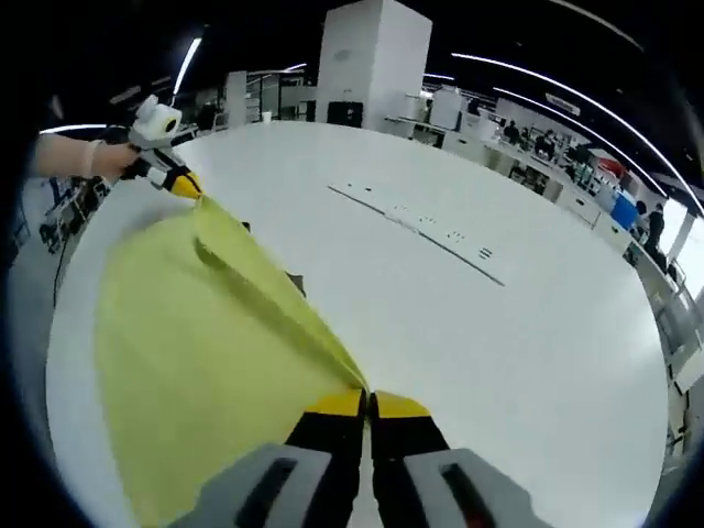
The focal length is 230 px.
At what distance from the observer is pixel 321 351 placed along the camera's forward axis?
13.5 centimetres

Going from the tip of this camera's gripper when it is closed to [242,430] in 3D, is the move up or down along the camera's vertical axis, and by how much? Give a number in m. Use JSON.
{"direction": "down", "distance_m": 0.027}

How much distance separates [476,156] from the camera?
162.0 centimetres

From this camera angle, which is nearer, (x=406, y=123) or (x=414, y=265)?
(x=414, y=265)

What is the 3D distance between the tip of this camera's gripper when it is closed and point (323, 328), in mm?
47

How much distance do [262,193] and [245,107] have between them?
581.5 cm

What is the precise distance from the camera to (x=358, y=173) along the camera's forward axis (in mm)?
418

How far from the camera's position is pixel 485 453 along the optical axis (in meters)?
0.102

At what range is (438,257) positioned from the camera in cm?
24.2

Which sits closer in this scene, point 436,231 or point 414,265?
point 414,265

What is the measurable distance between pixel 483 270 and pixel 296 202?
0.849 ft

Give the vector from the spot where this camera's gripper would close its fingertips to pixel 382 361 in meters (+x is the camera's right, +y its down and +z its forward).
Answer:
(0.001, -0.001, 0.023)

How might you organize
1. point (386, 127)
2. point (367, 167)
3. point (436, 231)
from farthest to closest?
1. point (386, 127)
2. point (367, 167)
3. point (436, 231)

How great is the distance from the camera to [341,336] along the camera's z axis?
0.533 ft

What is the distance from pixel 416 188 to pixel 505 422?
0.379 m

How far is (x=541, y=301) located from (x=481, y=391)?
149mm

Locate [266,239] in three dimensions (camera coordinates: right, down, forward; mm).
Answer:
(-107, -46, 238)

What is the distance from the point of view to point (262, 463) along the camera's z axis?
1.83 inches

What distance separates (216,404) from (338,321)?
10.5 cm

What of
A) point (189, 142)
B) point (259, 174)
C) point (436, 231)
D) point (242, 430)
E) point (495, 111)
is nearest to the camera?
point (242, 430)

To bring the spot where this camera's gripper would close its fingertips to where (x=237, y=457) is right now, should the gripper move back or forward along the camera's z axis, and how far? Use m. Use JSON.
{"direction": "back", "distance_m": 0.044}

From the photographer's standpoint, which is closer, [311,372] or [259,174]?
[311,372]

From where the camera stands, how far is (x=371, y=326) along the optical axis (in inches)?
6.76

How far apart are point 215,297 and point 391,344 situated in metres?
0.141

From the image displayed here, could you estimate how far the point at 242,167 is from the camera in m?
0.429

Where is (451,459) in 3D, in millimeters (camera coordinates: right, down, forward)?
(26, 53, 51)

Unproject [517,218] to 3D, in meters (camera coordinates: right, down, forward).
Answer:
(0.301, -0.122, 0.371)
